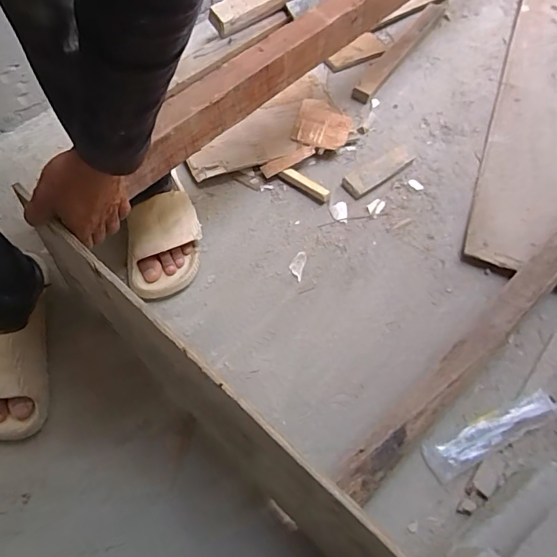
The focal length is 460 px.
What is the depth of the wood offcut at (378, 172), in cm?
87.1
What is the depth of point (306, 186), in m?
0.839
